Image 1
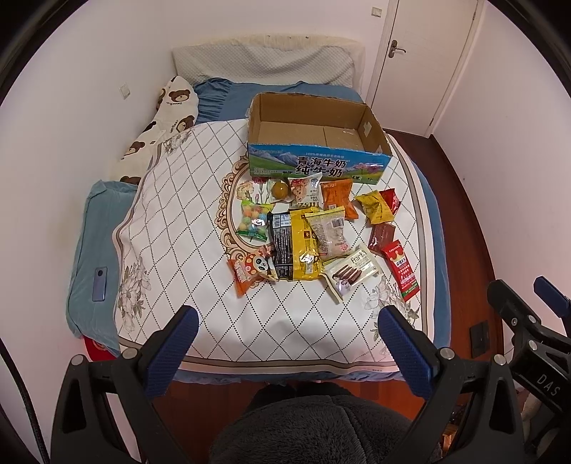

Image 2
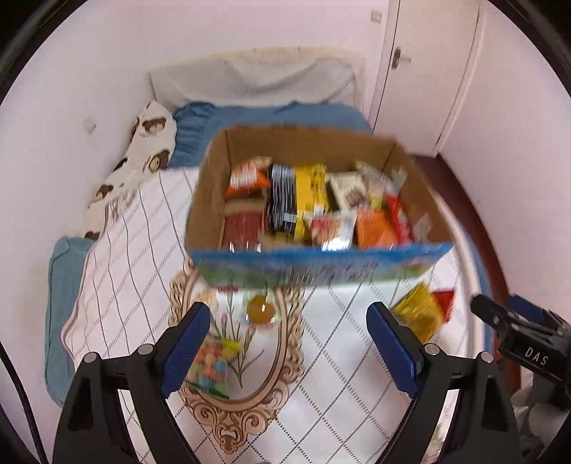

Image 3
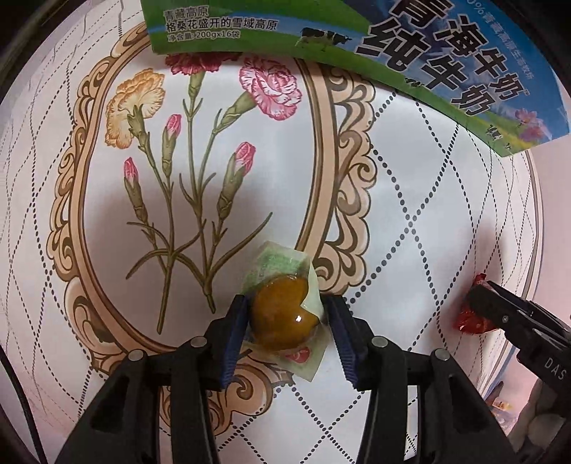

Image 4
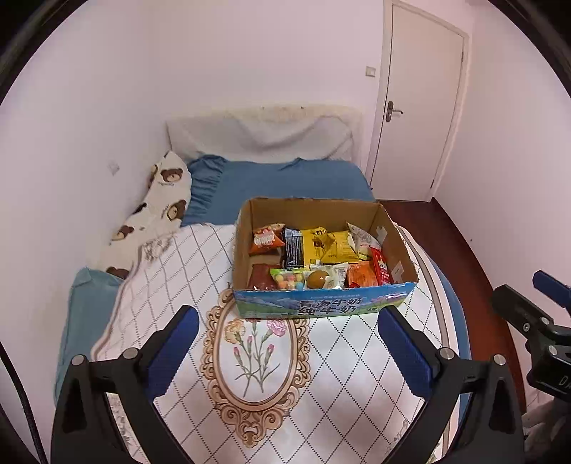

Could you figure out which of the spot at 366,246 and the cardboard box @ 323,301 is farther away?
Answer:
the spot at 366,246
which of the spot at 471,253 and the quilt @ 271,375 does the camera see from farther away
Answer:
the spot at 471,253
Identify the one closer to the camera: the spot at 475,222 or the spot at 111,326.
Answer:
the spot at 111,326
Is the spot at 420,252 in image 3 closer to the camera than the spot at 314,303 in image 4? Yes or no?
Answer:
yes
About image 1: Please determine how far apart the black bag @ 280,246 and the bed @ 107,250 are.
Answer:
31 inches
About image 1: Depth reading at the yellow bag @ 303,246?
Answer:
18 inches
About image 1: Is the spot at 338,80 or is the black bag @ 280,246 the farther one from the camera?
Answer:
the spot at 338,80
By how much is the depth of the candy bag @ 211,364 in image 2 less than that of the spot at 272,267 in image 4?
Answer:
9 inches
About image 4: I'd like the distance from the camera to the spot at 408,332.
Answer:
3 inches
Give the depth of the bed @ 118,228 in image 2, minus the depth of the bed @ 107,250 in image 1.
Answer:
-13 inches
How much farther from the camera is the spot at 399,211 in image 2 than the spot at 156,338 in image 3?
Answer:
9 inches
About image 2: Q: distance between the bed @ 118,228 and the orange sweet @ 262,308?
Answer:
14 inches
